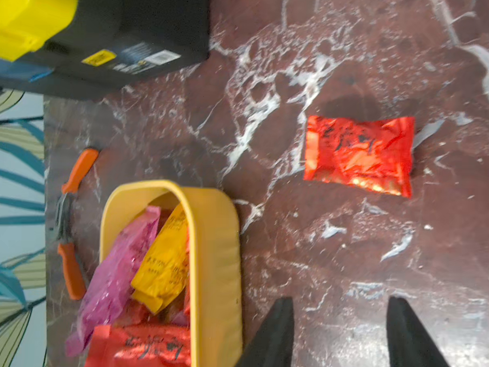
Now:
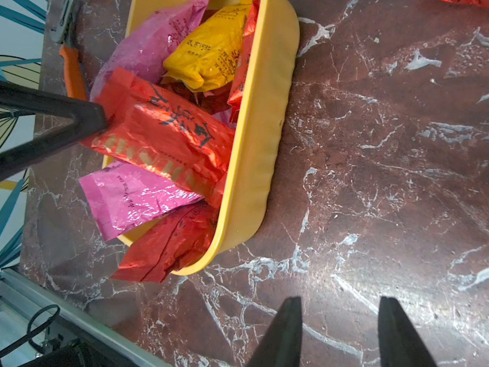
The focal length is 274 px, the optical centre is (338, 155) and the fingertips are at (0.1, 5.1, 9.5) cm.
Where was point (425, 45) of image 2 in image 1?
[331, 216]
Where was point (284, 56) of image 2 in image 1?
[225, 249]
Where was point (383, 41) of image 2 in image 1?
[301, 215]
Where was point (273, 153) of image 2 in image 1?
[237, 330]
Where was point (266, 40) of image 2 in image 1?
[201, 252]
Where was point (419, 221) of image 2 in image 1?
out of view
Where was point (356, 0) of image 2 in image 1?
[273, 182]
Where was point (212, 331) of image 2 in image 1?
out of view
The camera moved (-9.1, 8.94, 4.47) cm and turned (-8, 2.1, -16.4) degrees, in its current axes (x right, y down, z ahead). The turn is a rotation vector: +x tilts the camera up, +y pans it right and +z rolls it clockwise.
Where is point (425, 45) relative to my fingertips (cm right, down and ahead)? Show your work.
Match in image 1: (331, 216)
Lens distortion: small, but non-square pixels can throw off triangulation
Depth ≈ 20.8 cm
Right of the camera ≈ 6.6 cm
Down from the camera ≈ -7.8 cm
Offset = (right, down, depth) - fingertips = (6.6, -7.8, 20.8) - (0.1, 5.1, 9.5) = (6.5, -12.9, 11.3) cm
Would the fingertips close on that exact spot? no
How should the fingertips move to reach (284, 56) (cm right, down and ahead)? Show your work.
Match in image 1: (225, 249)
Lens distortion: small, but non-square pixels can throw off triangulation
Depth ≈ 22.8 cm
Right of the camera ≈ -4.5 cm
Down from the camera ≈ -7.6 cm
Offset = (right, down, depth) - fingertips = (-4.5, -7.6, 22.8) - (0.1, 5.1, 9.5) = (-4.6, -12.7, 13.3) cm
Would the fingertips close on that exact spot? no
